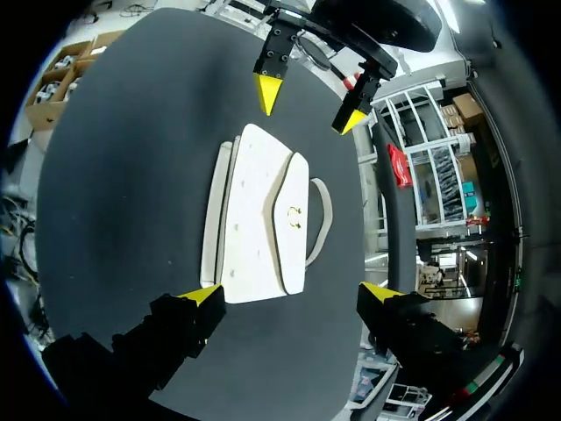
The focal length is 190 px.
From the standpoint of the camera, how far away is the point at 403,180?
1.047 metres

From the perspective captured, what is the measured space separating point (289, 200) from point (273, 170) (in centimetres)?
4.2

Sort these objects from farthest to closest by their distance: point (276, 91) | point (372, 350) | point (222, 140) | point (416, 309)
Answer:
point (372, 350), point (222, 140), point (276, 91), point (416, 309)

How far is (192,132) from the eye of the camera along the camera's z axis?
0.657 feet

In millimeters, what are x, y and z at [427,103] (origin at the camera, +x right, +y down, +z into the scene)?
(2615, -2185, 2297)

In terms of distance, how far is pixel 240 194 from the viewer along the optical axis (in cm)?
18.3

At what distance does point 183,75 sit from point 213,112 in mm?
89

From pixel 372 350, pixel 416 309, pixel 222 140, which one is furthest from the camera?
pixel 372 350

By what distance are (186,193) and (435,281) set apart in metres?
5.770

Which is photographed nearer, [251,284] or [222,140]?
[251,284]

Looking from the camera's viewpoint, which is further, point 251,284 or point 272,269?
point 272,269

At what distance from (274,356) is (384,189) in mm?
996

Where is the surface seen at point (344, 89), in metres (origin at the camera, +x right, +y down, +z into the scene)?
(0.980, -2.298, 2.664)

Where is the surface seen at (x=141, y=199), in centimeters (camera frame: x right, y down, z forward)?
(-16.2, -1.9, 15.3)

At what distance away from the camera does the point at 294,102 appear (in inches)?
14.17

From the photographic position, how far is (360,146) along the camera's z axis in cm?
255.9

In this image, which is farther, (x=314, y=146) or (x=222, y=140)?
(x=314, y=146)

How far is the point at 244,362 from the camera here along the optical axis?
209 millimetres

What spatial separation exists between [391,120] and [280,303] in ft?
12.536

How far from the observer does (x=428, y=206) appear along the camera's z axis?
2.350 metres

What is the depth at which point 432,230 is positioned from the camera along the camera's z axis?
1.963 metres

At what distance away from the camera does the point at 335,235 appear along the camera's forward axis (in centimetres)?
40.2

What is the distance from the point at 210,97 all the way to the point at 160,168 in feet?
0.450
